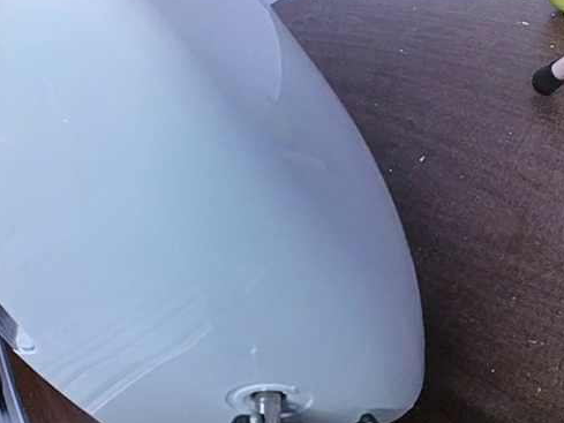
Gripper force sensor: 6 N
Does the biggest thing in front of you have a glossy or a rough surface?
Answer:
It has a smooth, glossy surface that catches reflections.
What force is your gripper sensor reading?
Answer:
6 N
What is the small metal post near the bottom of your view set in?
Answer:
It is set in a round fitting on the large pale curved object.
How much distance separates the camera from the spot at pixel 484,332 in centimeters?
Answer:
It's about 15.0 cm away.
What depth does the camera see the small metal knob at 267,421 at in centimeters?
Answer:
7.8 cm, roughly.
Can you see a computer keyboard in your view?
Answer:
No, there isn't one.
